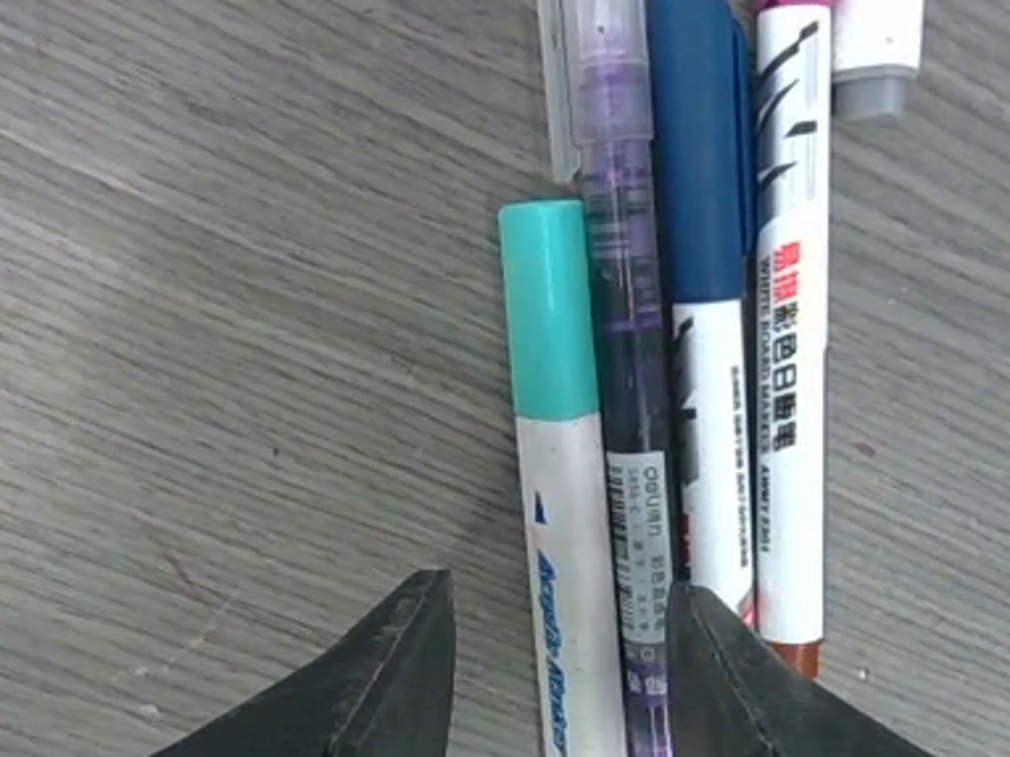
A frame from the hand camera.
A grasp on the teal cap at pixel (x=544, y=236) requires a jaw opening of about 11 mm.
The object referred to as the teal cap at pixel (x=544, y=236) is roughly 30 mm long.
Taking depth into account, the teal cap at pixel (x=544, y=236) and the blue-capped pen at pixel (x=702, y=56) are 32 mm apart.
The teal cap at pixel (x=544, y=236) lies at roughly 141 mm from the camera.
